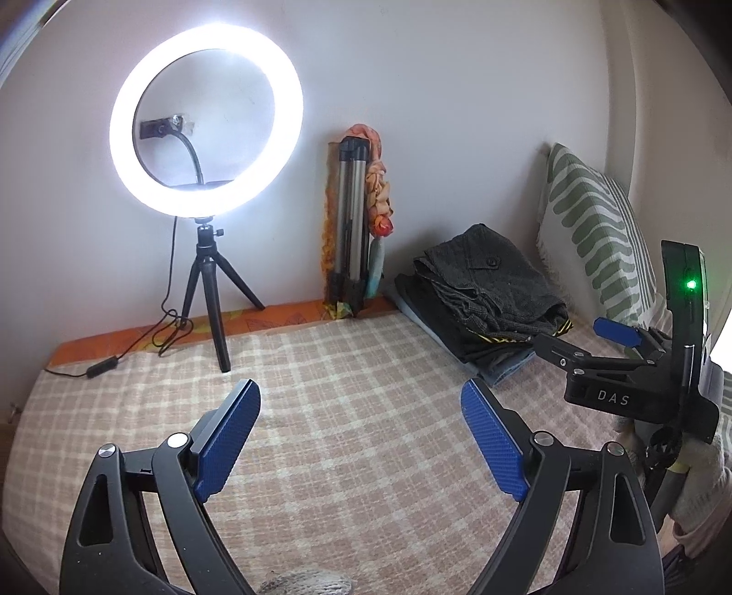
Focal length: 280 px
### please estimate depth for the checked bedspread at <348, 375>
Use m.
0.368 m

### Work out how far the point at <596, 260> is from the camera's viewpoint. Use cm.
51.4 cm

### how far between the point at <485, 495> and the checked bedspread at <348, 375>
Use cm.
23.1 cm

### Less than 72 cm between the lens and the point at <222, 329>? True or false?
true

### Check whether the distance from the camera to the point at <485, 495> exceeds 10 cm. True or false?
true

